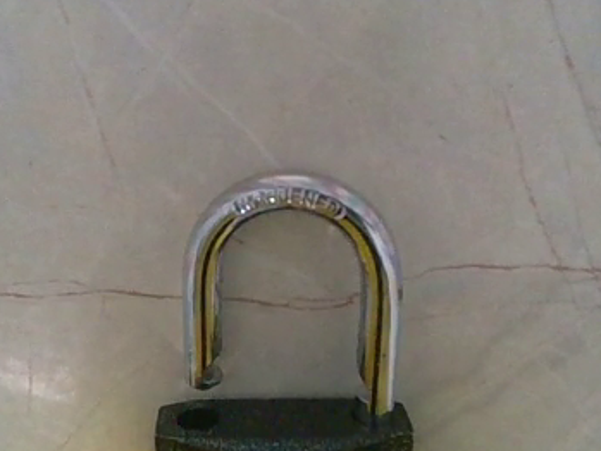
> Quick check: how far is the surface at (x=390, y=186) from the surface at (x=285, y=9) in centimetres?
My estimate is 2.4 cm.
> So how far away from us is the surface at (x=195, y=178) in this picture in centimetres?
I'd say 8.3 cm.
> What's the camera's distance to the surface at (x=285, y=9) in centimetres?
That's 7.9 cm.
